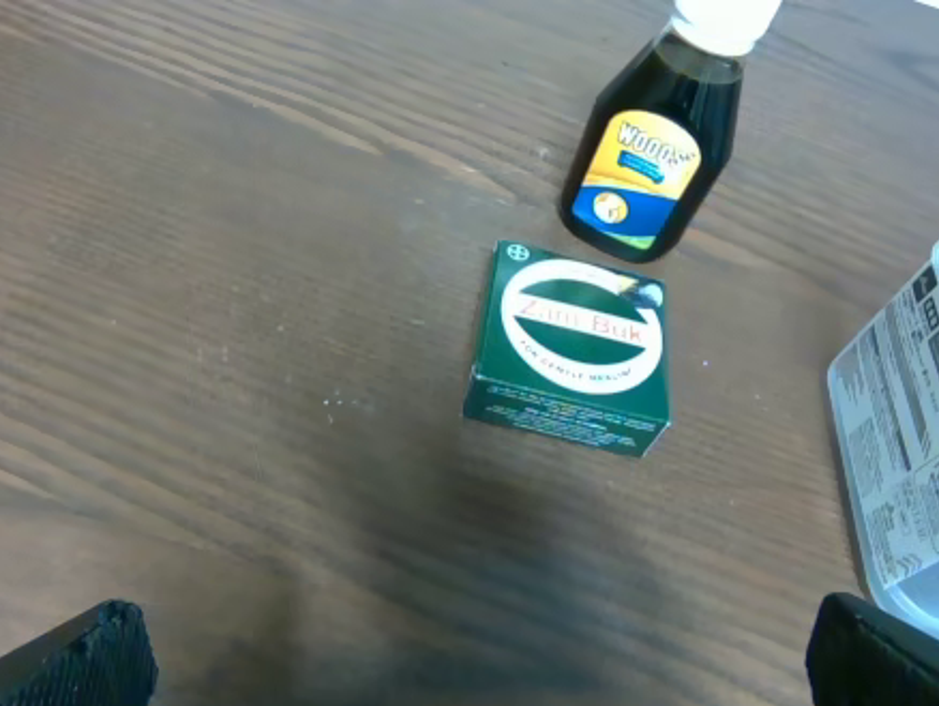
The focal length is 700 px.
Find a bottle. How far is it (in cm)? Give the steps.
Position in the image: (652, 157)
Endpoints: (604, 92), (731, 142)
Span in pixels = sqrt((731 - 604)**2 + (142 - 92)**2) = 136 px
Physical span ~ 4.9 cm
Distance = focal length * physical span / span in pixels = 700 * 4.9 / 136 = 25.2 cm
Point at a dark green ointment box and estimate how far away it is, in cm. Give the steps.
Position in the image: (571, 363)
Endpoints: (481, 327), (666, 371)
Span in pixels = sqrt((666 - 481)**2 + (371 - 327)**2) = 190 px
Physical span ~ 6.3 cm
Distance = focal length * physical span / span in pixels = 700 * 6.3 / 190 = 23.2 cm
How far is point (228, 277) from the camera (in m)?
0.248
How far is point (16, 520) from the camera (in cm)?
19.1
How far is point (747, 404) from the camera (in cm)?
26.1
